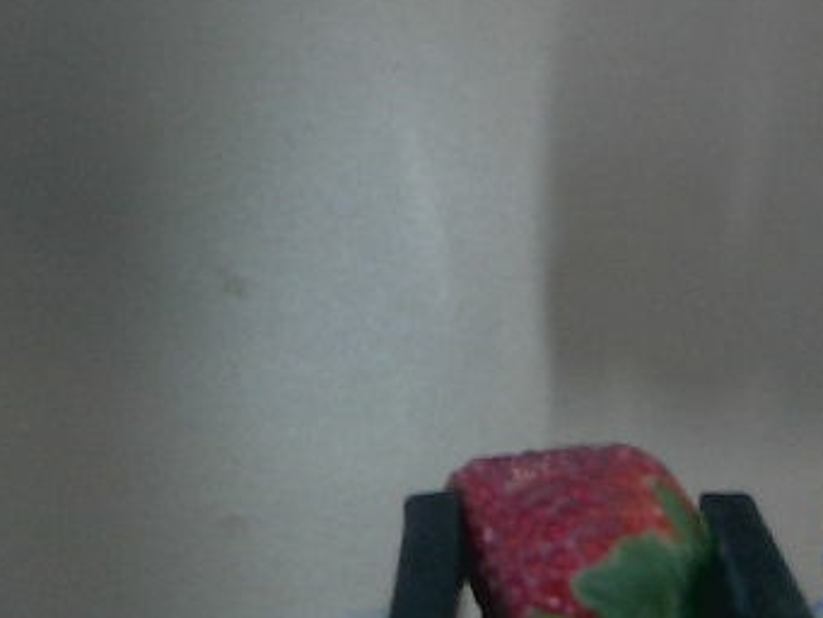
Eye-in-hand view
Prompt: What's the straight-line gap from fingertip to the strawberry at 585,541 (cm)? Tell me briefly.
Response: The separation between the fingertips and the strawberry at 585,541 measures 2.8 centimeters.

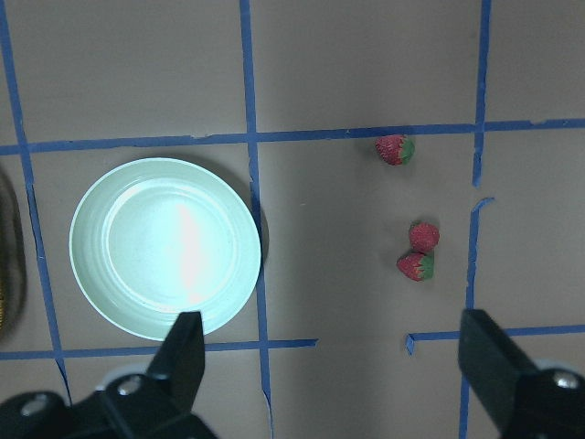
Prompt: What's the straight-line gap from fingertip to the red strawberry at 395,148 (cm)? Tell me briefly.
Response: The separation between the fingertips and the red strawberry at 395,148 measures 29.3 centimeters.

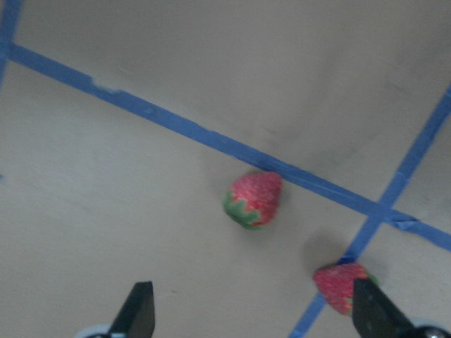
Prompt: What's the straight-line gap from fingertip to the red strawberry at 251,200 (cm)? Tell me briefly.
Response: The separation between the fingertips and the red strawberry at 251,200 measures 4.4 centimeters.

